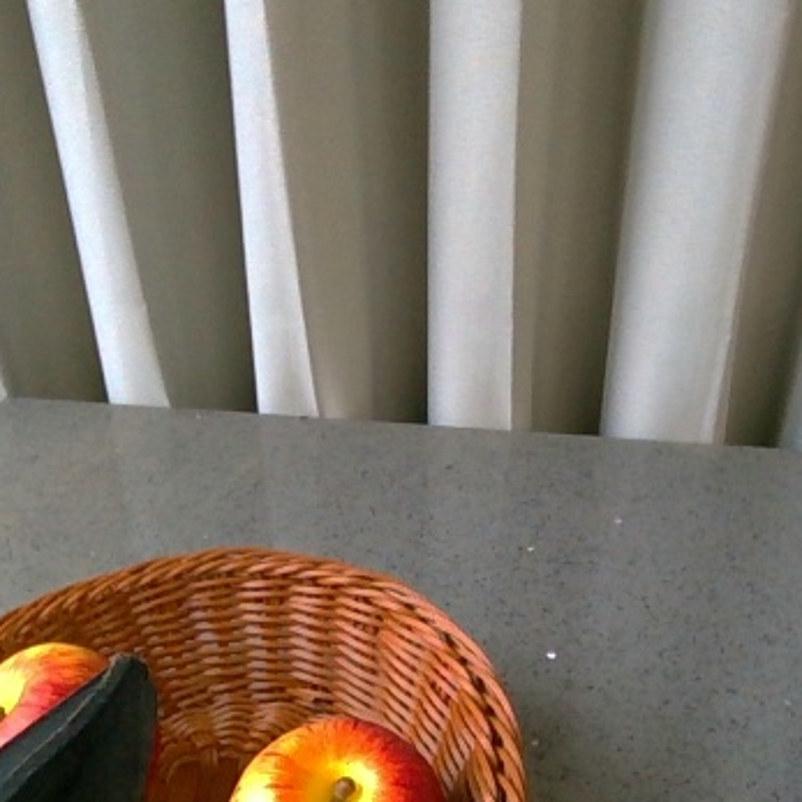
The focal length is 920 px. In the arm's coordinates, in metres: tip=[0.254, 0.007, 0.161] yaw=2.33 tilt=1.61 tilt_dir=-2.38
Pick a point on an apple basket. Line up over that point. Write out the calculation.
Apple basket: at (472, 713)
Spot straight below the gripper: below the image
Offset right in the image ≈ 0.009 m
Offset up in the image ≈ 0.179 m
Image right, in the arm's axes = (cos(yaw), sin(yaw)) = (cos(2.33), sin(2.33)) = (-0.688, 0.725)
Image up, in the arm's axes = (-sin(yaw), cos(yaw)) = (-0.725, -0.688)
Move = offset right × image right + offset up × image up = 0.009 × (-0.688, 0.725) + 0.179 × (-0.725, -0.688) = (-0.136, -0.117) m
Target = tip + move = (0.254, 0.007) + (-0.136, -0.117) = (0.118, -0.110) m
Length of the move = √((-0.136)² + (-0.117)²) = 0.179 m
Lined up before moving (within 0.02 m)? 0.179 ≥ 0.02, so no
